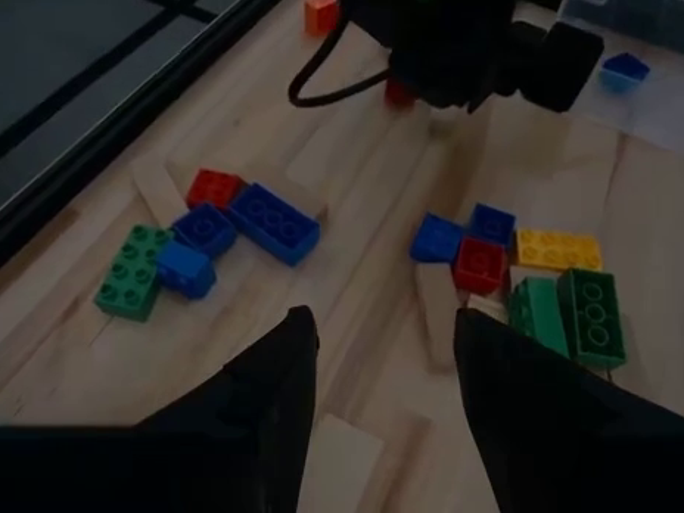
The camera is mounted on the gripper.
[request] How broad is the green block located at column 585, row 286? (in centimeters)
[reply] 3.7 cm.
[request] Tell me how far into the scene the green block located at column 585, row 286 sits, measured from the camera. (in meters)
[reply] 0.324 m.
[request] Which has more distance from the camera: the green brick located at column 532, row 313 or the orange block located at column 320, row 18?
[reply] The orange block.
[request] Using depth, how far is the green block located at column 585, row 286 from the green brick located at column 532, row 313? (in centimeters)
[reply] 5.3 cm.
